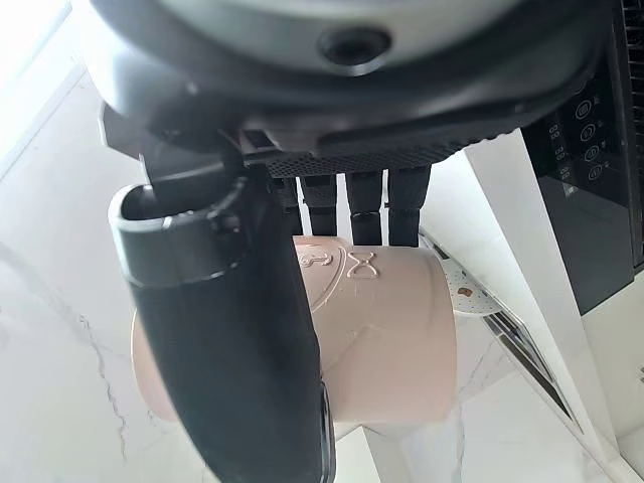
<question>At what distance from the camera does point <422, 315> appear? No need to be exact.</question>
<answer>around 4 in</answer>
<question>What's the depth to point <168, 428>? No need to be exact.</question>
<answer>around 44 in</answer>
<question>Is point <40, 238> nearer to the camera than point <67, 73>, or the other way round?</question>
<answer>point <67, 73></answer>
